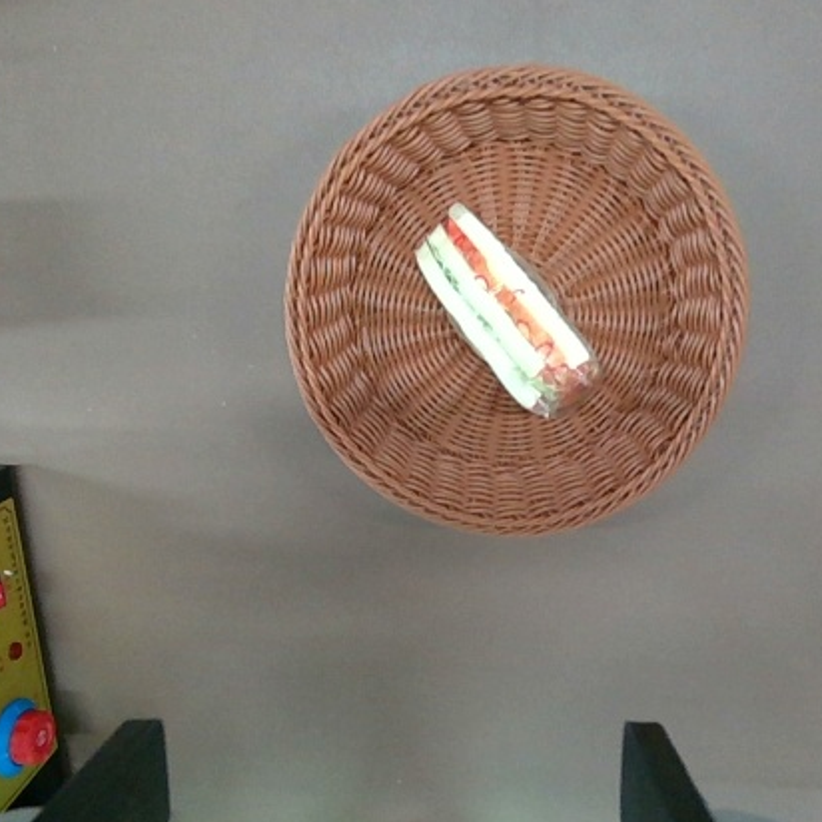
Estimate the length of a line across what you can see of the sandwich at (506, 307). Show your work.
Real span ≈ 5.3 cm
Opposite edges: (466, 340), (537, 283)
Apparent span = √((537 − 466)² + (340 − 283)²) = 91 px
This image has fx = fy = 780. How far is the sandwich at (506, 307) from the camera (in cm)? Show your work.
Distance = focal length × real span / apparent span = 780 × 5.3 / 91 = 45.4 cm
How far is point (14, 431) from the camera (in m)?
0.59
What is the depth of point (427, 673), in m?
0.64
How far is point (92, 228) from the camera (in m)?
0.54
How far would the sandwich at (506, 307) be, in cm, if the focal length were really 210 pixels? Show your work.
Distance = focal length × real span / apparent span = 210 × 5.3 / 91 = 12.2 cm
